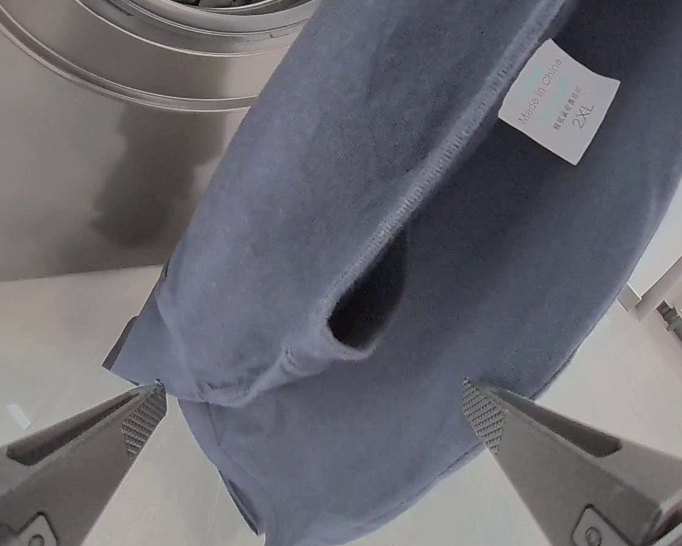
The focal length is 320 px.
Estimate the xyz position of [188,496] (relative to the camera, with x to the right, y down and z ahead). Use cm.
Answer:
(-13.4, 21.4, 24.8)

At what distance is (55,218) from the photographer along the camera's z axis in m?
0.240

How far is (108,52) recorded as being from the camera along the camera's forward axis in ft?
0.551

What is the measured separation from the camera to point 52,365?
0.249m

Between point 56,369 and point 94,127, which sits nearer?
point 94,127

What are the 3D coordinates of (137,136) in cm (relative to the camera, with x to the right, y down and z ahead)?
(-18.4, -12.0, 23.4)

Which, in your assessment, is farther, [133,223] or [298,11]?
[133,223]

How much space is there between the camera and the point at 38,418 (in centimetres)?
21.2

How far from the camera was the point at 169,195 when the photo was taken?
12.03 inches

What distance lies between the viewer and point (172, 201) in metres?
0.314

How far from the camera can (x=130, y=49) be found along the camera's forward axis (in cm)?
17.7

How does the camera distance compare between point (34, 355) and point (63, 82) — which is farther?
point (34, 355)

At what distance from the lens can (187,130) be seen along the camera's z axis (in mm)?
260

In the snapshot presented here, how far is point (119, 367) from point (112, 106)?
0.820 ft

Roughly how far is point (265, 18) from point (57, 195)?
10.25 inches

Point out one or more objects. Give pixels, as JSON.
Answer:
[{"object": "dangling hem", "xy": [271, 543]}]

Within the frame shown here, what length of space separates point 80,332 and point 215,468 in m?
0.207

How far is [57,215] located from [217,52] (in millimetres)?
227
